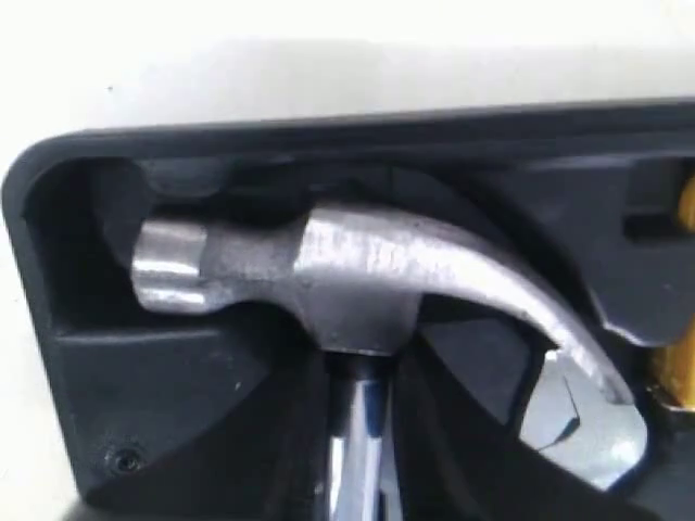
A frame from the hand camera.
depth at the hammer at (358, 270): 9.5 cm.
distance from camera to the spot at (552, 391): 11.8 cm.
the spot at (243, 321) camera depth: 10.8 cm.
